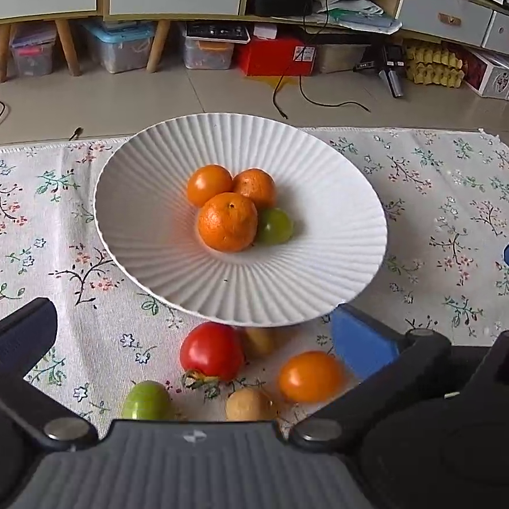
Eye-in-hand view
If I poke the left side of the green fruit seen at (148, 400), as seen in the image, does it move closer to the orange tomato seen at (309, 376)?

yes

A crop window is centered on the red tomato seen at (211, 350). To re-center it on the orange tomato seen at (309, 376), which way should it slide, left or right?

right

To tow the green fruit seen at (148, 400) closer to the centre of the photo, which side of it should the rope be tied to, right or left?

right

